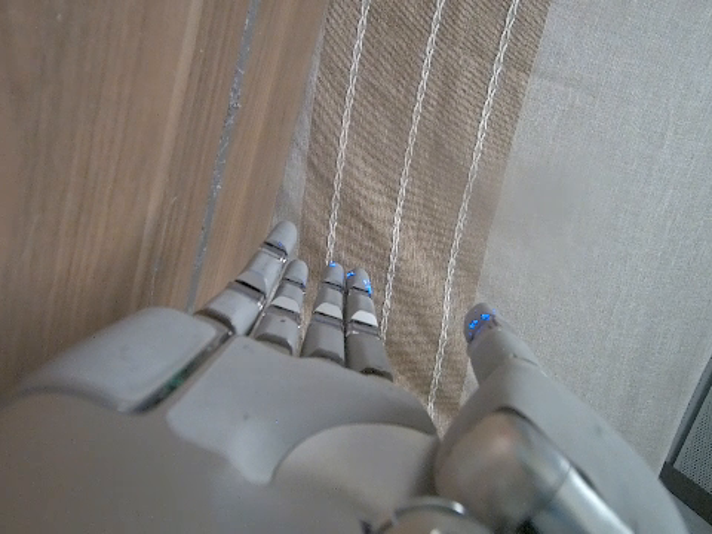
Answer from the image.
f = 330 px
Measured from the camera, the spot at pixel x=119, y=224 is 0.17 m away.
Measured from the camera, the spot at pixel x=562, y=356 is 0.60 m away.
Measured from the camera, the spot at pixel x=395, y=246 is 0.54 m away.
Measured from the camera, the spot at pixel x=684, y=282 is 0.57 m away.
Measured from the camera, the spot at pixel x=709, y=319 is 0.58 m away.
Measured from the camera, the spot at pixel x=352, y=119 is 0.50 m away.
